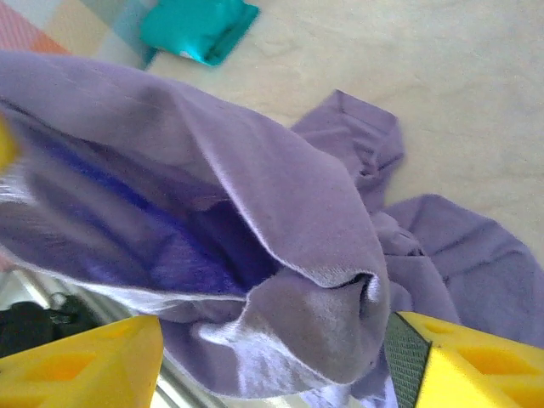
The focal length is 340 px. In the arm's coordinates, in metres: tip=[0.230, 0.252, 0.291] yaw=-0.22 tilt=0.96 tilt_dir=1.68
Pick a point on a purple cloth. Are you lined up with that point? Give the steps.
Purple cloth: pixel (346, 261)
Going straight down, the gripper lands at: (273, 331)
Gap right in the image ≈ 0.023 m
Gap up in the image ≈ 0.016 m
Image right, in the arm's axes = (cos(yaw), sin(yaw)) = (cos(-0.22), sin(-0.22)) = (0.976, -0.218)
Image up, in the arm's axes = (-sin(yaw), cos(yaw)) = (0.218, 0.976)
Move = gap right × image right + gap up × image up = 0.023 × (0.976, -0.218) + 0.016 × (0.218, 0.976) = (0.026, 0.011) m
New position = tip + move = (0.230, 0.252) + (0.026, 0.011) = (0.256, 0.263) m
Length of the move = √(0.026² + 0.011²) = 0.028 m
Lined up (within 0.02 m)? 0.028 ≥ 0.02, so no
